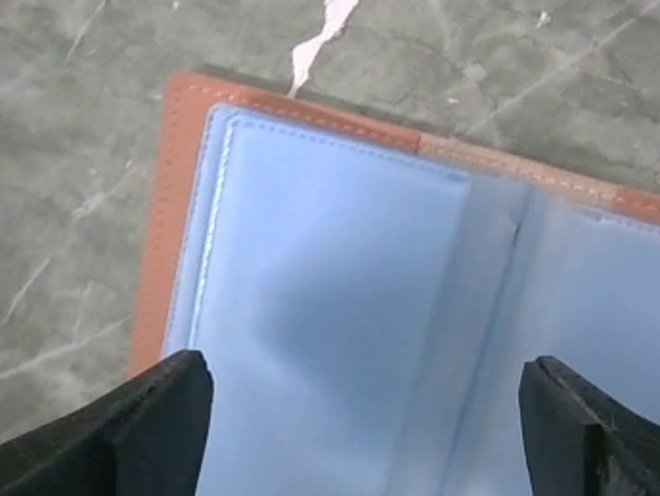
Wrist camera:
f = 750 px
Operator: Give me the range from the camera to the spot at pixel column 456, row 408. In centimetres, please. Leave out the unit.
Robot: 17.4
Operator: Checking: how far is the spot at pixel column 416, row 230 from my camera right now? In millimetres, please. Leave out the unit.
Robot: 164
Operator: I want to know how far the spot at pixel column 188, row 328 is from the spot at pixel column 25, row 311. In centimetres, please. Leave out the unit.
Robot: 4.9
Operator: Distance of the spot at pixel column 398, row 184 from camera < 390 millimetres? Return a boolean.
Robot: True
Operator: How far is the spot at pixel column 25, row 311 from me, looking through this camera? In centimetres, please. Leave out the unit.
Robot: 20.5
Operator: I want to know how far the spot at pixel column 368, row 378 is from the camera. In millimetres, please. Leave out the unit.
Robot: 173
